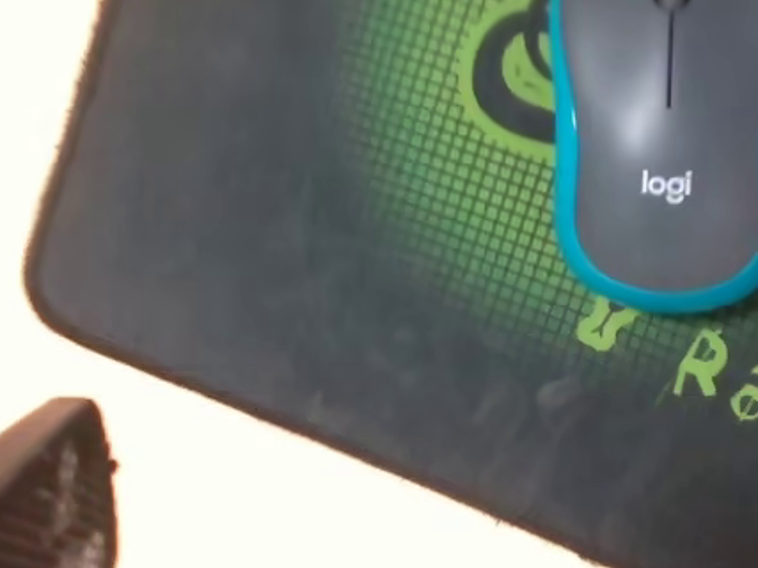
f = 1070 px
lateral move to align with the mouse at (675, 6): right by 0.041 meters
Up/down (gripper camera) from the gripper axis to the mouse: up
the mouse forward distance from tips along the tool axis: 0.147 meters
